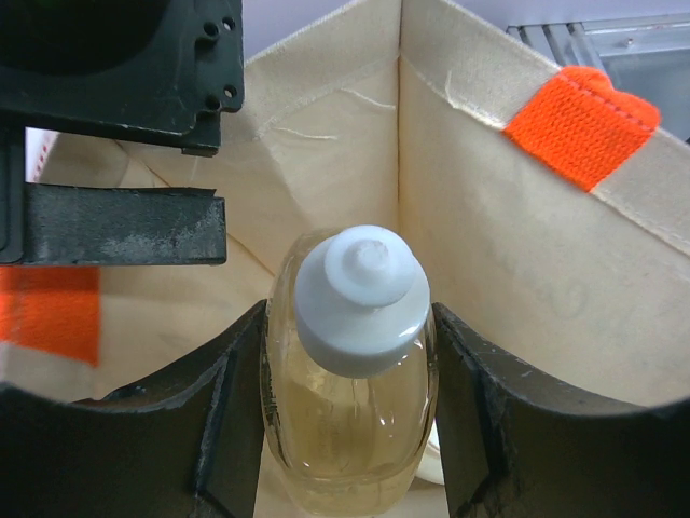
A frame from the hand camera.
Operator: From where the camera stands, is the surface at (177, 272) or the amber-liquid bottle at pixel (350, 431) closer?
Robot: amber-liquid bottle at pixel (350, 431)
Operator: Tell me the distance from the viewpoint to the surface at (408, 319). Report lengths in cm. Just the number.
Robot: 10.4
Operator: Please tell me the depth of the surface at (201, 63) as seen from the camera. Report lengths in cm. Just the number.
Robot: 11.2
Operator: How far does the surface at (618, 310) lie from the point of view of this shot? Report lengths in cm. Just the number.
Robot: 17.3
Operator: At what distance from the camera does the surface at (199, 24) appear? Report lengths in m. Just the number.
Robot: 0.109
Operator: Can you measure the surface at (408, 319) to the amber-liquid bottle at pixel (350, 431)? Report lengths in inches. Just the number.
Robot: 1.5
